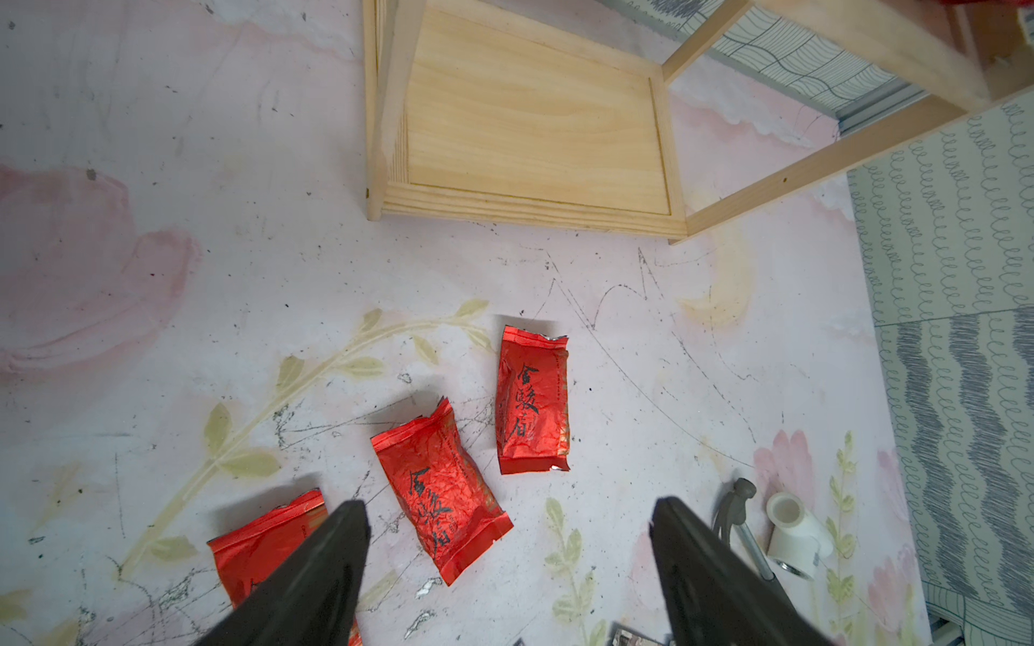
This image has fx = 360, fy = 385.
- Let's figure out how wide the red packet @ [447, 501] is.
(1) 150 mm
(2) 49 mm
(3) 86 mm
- (2) 49 mm
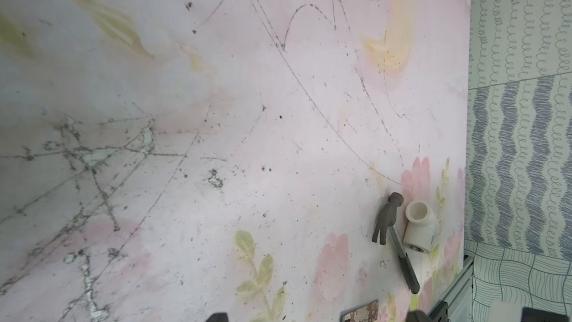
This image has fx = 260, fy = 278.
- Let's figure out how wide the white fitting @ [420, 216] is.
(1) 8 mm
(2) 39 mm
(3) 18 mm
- (2) 39 mm
